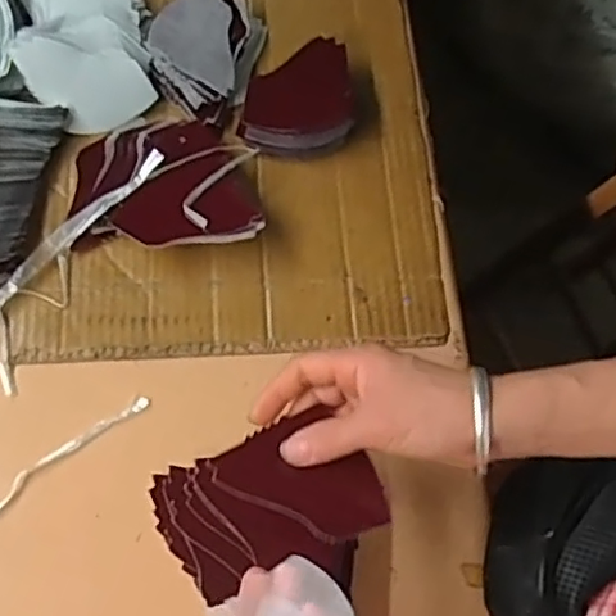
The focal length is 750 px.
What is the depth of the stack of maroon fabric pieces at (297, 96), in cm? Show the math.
Endpoints: (243, 103), (357, 103)
Actual size ≈ 9.0 cm
Size in pixels = 357 - 243 = 114 px
Depth = focal length * actual size / size in pixels = 750 * 9.0 / 114 = 59.2 cm
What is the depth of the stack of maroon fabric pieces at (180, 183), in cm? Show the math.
Endpoints: (68, 214), (260, 200)
Actual size ≈ 14.6 cm
Size in pixels = sqrt((260 - 68)^2 + (214 - 200)^2) = 193 px
Depth = focal length * actual size / size in pixels = 750 * 14.6 / 193 = 56.7 cm
